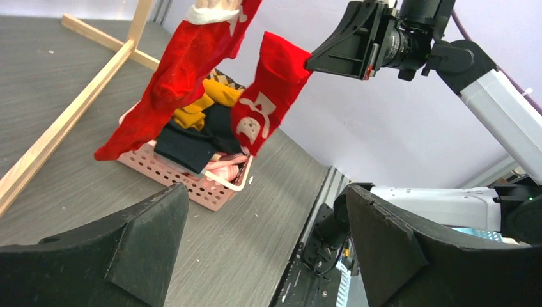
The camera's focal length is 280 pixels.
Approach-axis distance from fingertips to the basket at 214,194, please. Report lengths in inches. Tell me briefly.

It's 6.3 in.

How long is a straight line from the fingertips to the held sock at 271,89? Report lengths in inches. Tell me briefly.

Around 10.4 in, I'd say.

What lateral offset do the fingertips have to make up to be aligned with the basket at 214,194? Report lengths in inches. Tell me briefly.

Estimate: 3.5 in to the left.

